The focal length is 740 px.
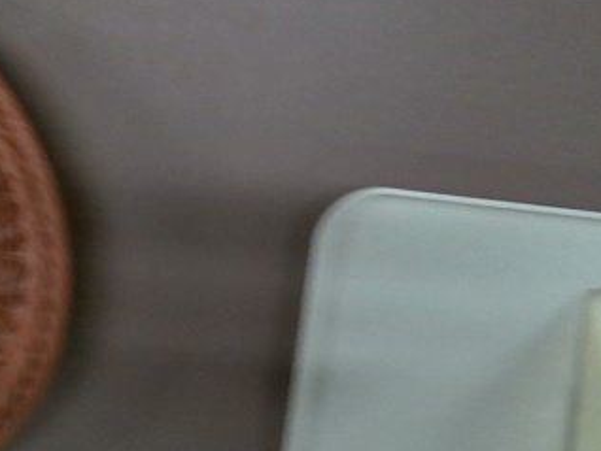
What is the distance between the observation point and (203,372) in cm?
41.8

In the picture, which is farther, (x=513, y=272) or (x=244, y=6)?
(x=513, y=272)

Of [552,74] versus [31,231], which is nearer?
[31,231]

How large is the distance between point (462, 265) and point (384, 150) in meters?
0.075

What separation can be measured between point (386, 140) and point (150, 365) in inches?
7.15

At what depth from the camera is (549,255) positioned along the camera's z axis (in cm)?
41.0

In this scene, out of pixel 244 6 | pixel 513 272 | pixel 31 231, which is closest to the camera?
pixel 31 231

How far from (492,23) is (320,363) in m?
0.196

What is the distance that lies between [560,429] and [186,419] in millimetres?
215

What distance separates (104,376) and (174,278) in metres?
0.075

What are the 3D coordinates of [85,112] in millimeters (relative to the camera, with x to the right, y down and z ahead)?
(-115, -60, 390)

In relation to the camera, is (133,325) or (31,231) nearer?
(31,231)

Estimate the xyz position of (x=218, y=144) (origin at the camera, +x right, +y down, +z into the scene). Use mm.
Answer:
(-45, -43, 396)

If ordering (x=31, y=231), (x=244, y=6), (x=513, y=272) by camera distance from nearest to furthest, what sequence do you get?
(x=31, y=231) < (x=244, y=6) < (x=513, y=272)

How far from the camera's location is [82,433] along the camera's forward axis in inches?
16.66

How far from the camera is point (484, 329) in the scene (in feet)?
1.366

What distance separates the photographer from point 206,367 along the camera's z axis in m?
0.418

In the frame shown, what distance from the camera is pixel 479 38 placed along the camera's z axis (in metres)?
0.390

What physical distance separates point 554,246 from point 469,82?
0.321ft

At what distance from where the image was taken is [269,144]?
397 mm

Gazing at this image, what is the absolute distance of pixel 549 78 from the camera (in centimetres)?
39.5

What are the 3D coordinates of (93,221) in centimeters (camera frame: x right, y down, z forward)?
(-11.5, -0.2, 40.1)

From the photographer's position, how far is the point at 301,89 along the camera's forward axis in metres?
0.392
